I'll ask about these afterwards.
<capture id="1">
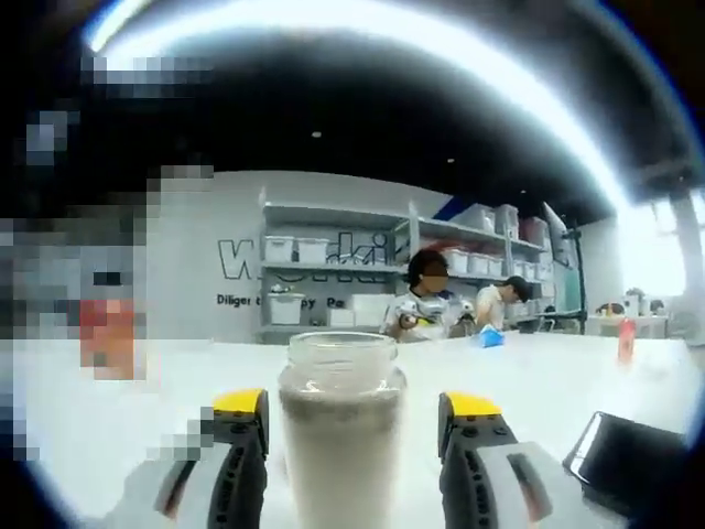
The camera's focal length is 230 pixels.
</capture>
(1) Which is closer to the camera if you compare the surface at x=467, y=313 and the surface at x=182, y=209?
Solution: the surface at x=467, y=313
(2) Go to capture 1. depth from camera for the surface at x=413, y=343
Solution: 1.00 meters
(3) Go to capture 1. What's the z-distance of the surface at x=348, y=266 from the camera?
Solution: 2.18 meters
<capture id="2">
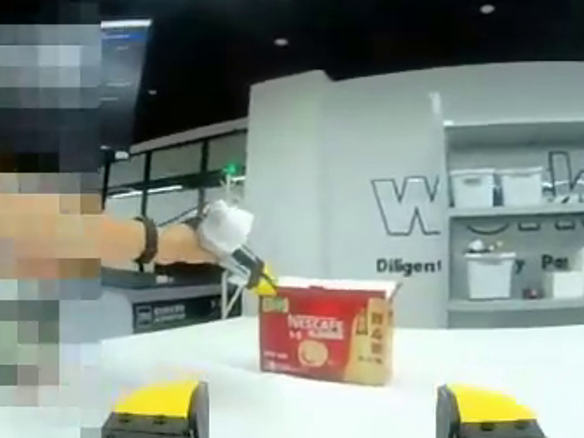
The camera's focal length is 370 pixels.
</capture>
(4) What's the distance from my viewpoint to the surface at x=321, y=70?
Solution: 3.08 meters
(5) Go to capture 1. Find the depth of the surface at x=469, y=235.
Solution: 2.67 meters
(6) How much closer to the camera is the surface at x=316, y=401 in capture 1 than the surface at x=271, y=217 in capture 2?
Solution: 2.94 meters
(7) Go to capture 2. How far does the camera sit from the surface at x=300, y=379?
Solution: 0.62 meters
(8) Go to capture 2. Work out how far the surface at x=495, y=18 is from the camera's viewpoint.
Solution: 2.06 meters
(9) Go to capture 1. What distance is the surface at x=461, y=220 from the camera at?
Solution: 3.21 meters
